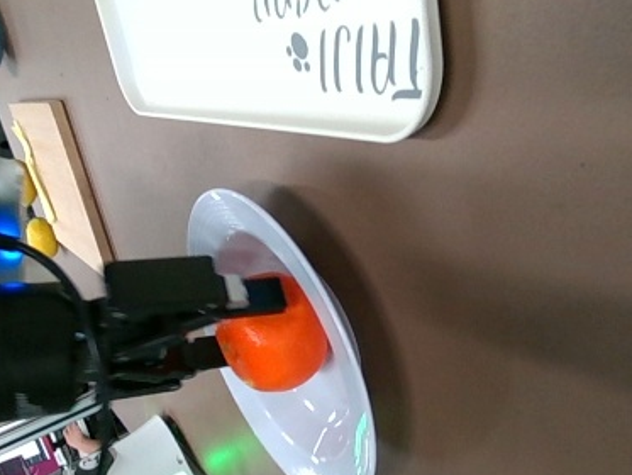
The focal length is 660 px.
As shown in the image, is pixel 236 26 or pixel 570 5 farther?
pixel 236 26

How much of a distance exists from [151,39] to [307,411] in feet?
0.961

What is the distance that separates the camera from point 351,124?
0.317m

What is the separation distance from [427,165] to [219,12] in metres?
0.180

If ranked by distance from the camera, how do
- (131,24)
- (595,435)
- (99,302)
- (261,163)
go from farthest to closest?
(131,24)
(261,163)
(99,302)
(595,435)

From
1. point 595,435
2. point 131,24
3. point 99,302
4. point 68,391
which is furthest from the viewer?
point 131,24

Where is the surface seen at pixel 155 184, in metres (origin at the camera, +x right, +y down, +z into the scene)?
(-0.151, -0.049, 0.620)

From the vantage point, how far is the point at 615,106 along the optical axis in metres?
0.205

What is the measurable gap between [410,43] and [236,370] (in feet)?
0.749

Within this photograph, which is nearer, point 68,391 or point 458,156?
point 458,156

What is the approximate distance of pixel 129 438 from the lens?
3.005 ft

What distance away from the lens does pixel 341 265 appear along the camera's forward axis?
14.78 inches

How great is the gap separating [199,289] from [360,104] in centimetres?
13.3

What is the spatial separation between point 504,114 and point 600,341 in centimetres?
9.0

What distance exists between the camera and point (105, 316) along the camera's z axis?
0.341m

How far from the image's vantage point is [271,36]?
35.4cm

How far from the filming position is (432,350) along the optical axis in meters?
0.327

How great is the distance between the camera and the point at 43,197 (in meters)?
1.089

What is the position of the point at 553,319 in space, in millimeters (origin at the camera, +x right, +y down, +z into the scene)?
(92, 32, 253)

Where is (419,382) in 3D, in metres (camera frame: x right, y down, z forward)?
(0.055, 0.077, 0.345)

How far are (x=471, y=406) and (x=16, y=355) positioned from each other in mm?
223

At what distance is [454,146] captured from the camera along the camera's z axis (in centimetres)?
26.9

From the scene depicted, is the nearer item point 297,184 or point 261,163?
point 297,184
